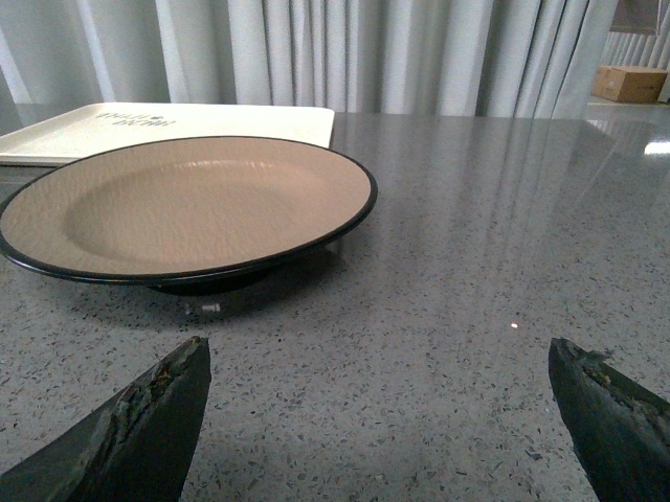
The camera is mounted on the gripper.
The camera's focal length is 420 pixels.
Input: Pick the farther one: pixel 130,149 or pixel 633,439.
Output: pixel 130,149
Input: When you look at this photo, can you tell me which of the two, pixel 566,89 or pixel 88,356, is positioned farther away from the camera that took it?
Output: pixel 566,89
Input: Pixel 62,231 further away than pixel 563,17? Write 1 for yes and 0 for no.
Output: 0
